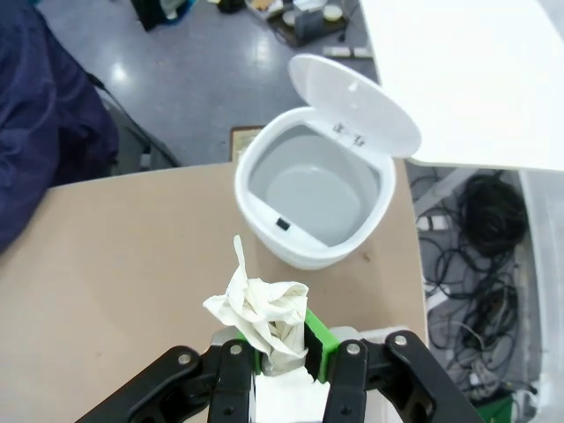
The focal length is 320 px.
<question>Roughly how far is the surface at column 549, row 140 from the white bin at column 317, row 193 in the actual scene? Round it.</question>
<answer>I get 46 centimetres.</answer>
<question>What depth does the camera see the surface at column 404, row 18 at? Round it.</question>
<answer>Somewhere near 49 centimetres.</answer>
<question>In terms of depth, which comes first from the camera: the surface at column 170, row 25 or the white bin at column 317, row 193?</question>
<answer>The white bin at column 317, row 193 is nearer the lens.</answer>
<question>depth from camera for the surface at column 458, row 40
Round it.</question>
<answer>Somewhere near 48 centimetres.</answer>
